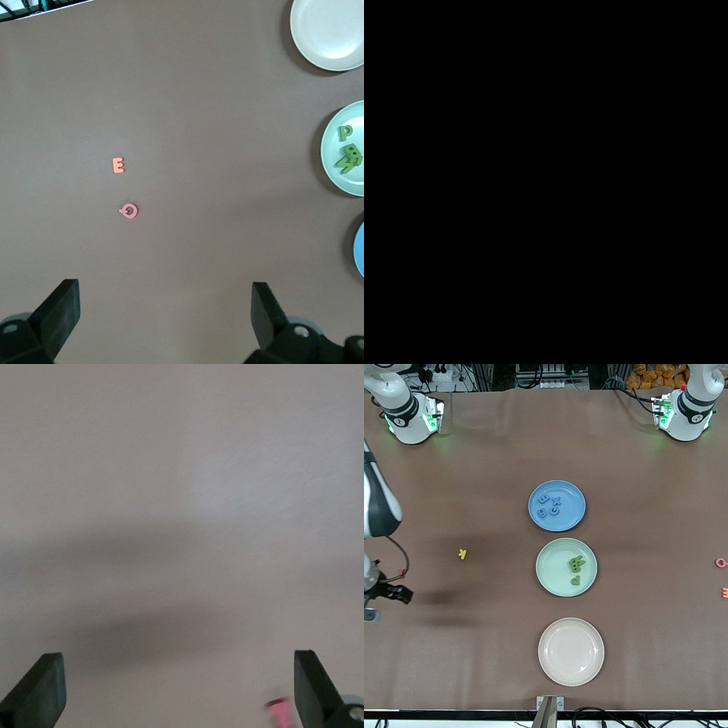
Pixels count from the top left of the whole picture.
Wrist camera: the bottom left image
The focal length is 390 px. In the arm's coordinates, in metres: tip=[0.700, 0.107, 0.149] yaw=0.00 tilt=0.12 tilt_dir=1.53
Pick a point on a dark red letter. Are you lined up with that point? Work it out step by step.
Dark red letter: at (282, 718)
Spot straight below the gripper: (190, 590)
Offset right in the picture ≈ 0.073 m
Offset up in the picture ≈ -0.104 m
Picture right, in the arm's axes = (cos(yaw), sin(yaw)) = (cos(0.00), sin(0.00)) = (1.000, 0.000)
Picture up, in the arm's axes = (-sin(yaw), cos(yaw)) = (0.000, 1.000)
Move = offset right × picture right + offset up × picture up = 0.073 × (1.000, 0.000) + (-0.104) × (0.000, 1.000) = (0.073, -0.104) m
Target = tip + move = (0.700, 0.107) + (0.073, -0.104) = (0.773, 0.003) m
Length of the move = √(0.073² + (-0.104)²) = 0.127 m
Lined up (within 0.02 m)? 0.127 ≥ 0.02, so no
